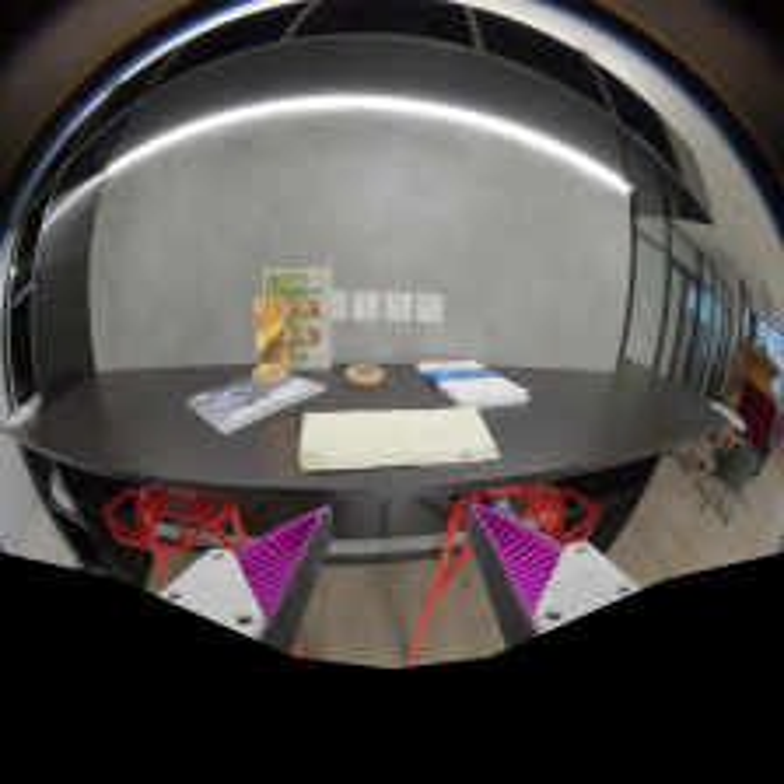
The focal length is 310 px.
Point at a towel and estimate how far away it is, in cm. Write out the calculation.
Pixel: (435, 435)
Edge pixels: (301, 443), (486, 434)
Size in the image = √((486 - 301)² + (443 - 434)²) = 185 px
True size ≈ 34.5 cm
Depth = focal length · true size / size in the image = 310 · 34.5 / 185 = 57.8 cm
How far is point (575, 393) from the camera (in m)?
0.858
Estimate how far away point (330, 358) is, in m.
0.924
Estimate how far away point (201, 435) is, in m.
0.528
